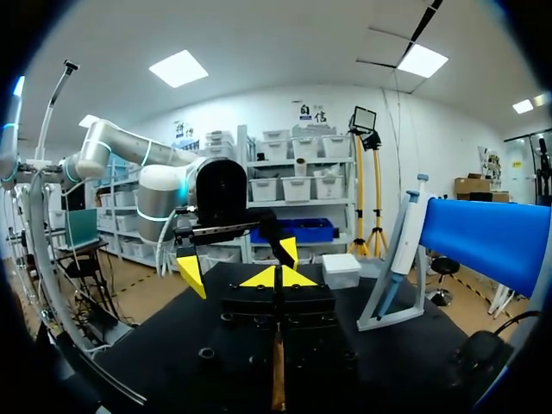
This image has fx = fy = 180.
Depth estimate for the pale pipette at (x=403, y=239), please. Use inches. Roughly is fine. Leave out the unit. 8
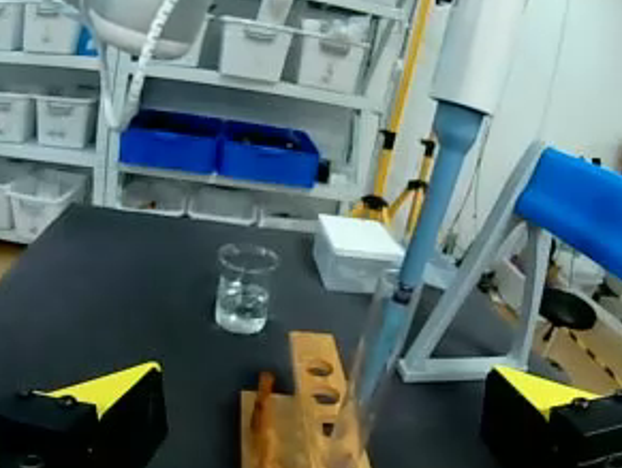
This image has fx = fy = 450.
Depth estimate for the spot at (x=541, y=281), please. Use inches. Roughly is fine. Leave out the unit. 18
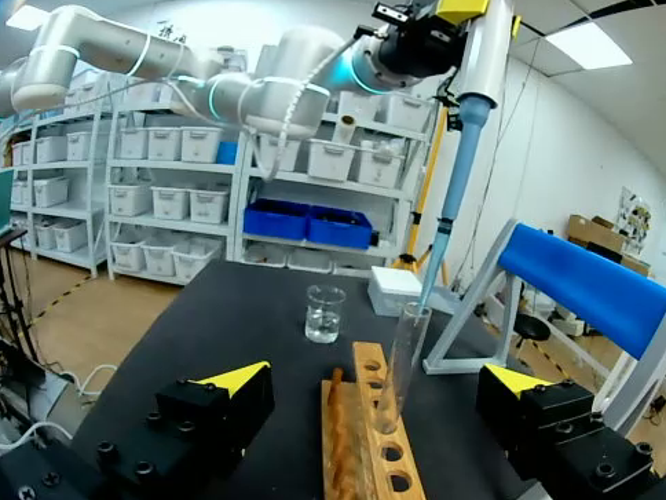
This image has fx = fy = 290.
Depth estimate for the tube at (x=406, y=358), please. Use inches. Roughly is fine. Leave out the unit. 8
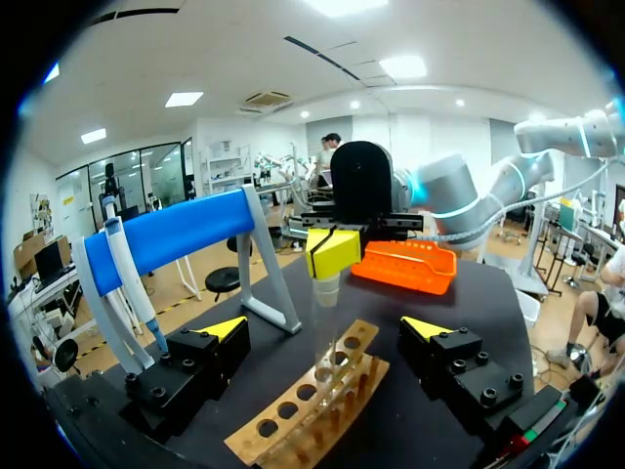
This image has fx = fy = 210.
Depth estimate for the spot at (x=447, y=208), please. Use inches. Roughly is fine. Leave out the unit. 11
